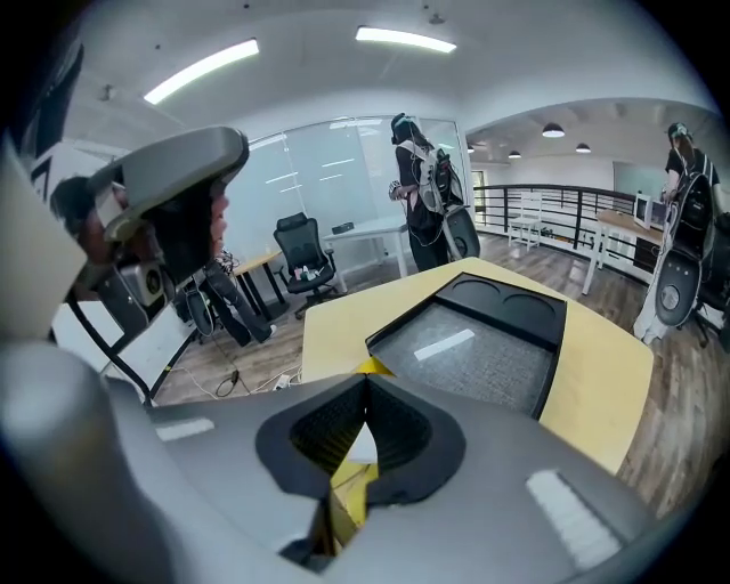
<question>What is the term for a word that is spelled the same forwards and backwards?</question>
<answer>Such a word is called a palindrome.</answer>
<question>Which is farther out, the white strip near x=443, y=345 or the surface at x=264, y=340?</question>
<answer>the surface at x=264, y=340</answer>
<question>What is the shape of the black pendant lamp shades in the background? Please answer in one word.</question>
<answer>Dome</answer>
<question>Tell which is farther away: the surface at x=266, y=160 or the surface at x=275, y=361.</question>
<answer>the surface at x=266, y=160</answer>
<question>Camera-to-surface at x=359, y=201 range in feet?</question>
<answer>7.9 feet</answer>
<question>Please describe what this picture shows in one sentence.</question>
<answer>A wide-angle view past a grey gripper shows a black tray on a pale yellow table, with people wearing backpack-like equipment standing in the room beyond.</answer>
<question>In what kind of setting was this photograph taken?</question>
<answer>An indoor office or workspace</answer>
